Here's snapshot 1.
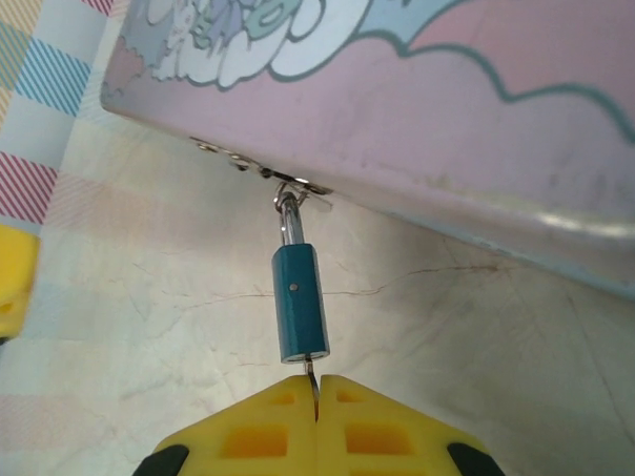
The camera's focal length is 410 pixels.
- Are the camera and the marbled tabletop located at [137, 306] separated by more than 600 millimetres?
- no
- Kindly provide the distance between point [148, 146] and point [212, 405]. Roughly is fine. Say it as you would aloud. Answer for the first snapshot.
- two hundred twenty-three millimetres
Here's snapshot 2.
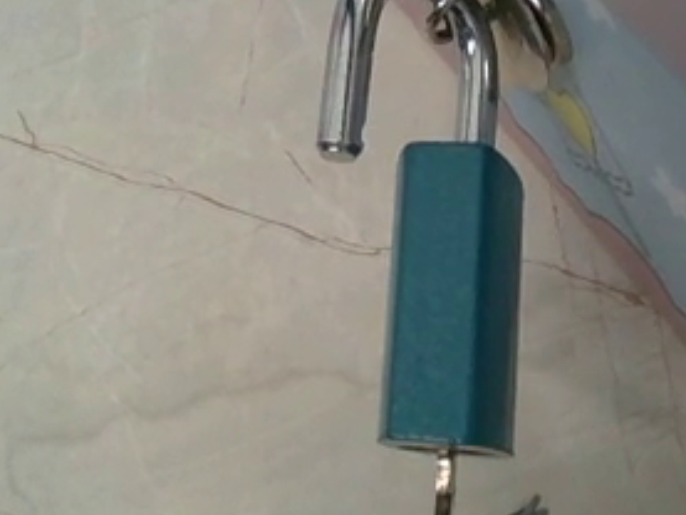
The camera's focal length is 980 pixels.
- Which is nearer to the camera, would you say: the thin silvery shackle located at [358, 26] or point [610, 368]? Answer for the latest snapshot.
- the thin silvery shackle located at [358, 26]
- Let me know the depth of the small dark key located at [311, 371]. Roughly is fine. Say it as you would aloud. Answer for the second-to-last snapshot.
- ninety millimetres
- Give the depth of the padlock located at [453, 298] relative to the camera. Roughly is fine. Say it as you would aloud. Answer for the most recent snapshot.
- eighty-three millimetres
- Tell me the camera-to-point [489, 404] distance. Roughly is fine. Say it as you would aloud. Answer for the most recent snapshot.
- eighty-two millimetres
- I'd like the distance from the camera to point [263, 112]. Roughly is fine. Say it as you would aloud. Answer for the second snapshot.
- one hundred fifty-two millimetres
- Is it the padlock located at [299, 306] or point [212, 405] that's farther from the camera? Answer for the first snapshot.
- point [212, 405]
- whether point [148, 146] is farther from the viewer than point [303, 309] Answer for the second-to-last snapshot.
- yes
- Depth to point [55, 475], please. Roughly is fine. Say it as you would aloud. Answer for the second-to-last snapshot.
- two hundred ninety-one millimetres
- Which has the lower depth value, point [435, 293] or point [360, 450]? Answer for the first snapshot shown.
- point [360, 450]
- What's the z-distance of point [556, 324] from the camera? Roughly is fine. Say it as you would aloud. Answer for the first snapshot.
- ninety-four millimetres
